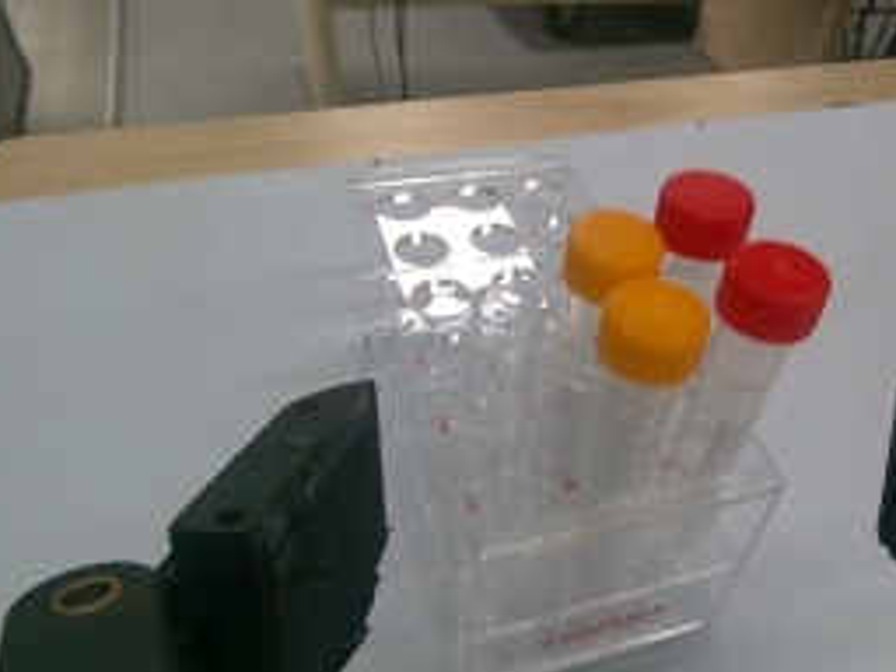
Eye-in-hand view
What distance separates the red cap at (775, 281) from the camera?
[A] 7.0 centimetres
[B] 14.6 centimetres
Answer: B
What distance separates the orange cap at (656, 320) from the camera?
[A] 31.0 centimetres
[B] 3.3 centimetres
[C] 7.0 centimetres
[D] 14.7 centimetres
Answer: D
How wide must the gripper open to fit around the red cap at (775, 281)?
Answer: 2.0 centimetres.
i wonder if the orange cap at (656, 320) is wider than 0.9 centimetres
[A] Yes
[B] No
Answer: A
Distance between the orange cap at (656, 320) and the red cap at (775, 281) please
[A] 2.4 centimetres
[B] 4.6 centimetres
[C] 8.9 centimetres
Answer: A
